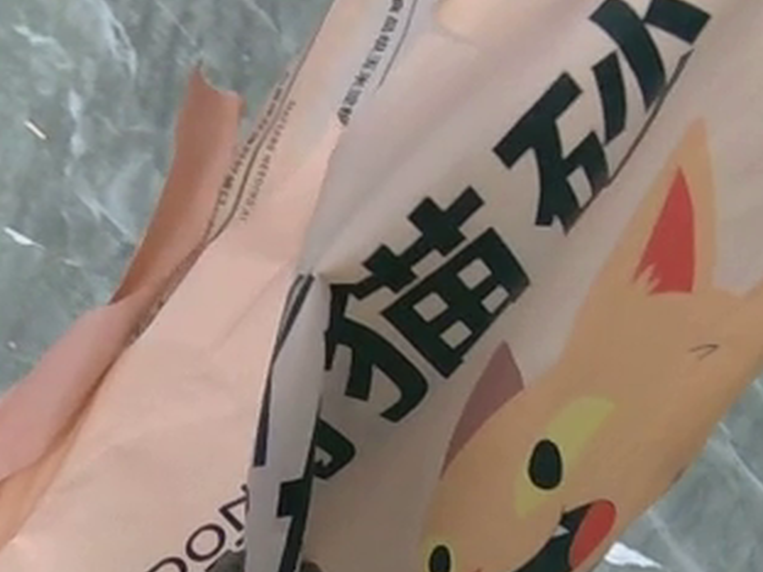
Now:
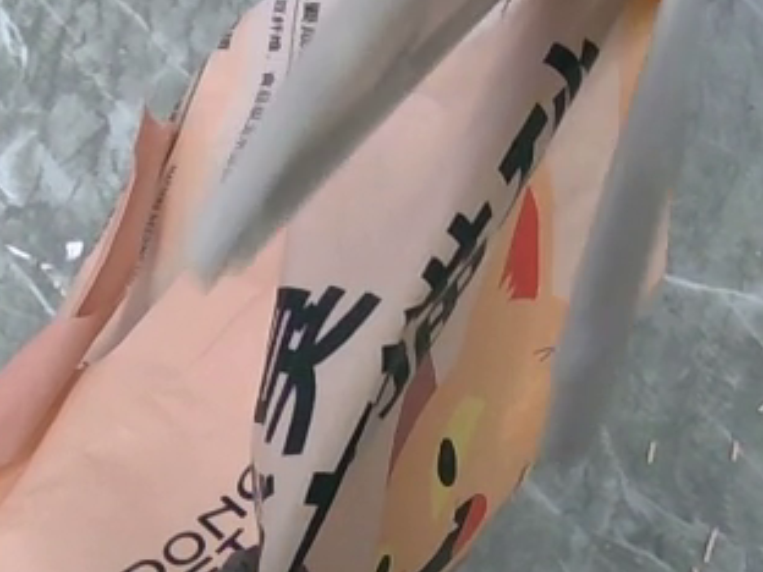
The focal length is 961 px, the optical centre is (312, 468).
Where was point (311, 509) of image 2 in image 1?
moved
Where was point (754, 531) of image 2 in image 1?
out of view
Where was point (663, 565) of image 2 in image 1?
out of view
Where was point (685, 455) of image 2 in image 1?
out of view
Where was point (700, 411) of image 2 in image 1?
out of view
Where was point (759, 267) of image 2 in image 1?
out of view
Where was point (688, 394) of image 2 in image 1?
out of view
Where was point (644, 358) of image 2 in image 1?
out of view
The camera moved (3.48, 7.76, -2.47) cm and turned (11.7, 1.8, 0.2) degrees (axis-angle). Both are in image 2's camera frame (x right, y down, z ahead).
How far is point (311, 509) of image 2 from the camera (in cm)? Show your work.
In image 1: it moved, so can't triangulate
Depth ≈ 11.9 cm
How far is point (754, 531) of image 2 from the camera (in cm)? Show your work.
In image 1: out of view, so can't triangulate
Depth ≈ 28.5 cm
